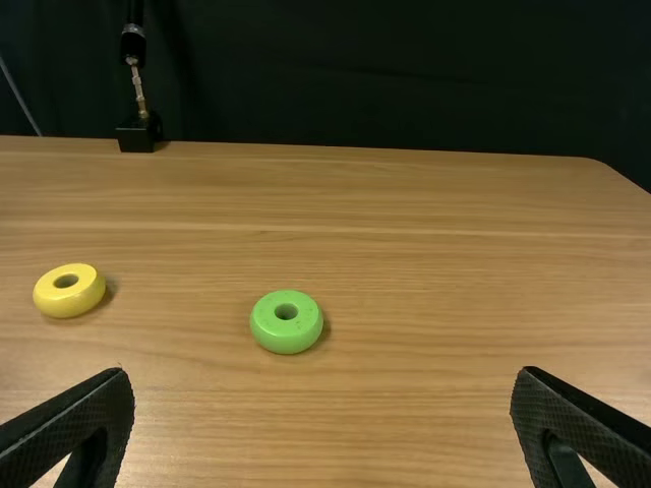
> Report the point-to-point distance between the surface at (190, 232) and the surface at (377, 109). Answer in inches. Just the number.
15.4
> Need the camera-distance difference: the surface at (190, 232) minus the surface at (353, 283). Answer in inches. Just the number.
2.1
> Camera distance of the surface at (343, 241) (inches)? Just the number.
15.7
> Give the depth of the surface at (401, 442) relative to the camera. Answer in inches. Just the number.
9.2
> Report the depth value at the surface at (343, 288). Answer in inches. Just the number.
13.5
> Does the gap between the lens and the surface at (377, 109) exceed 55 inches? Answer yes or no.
no
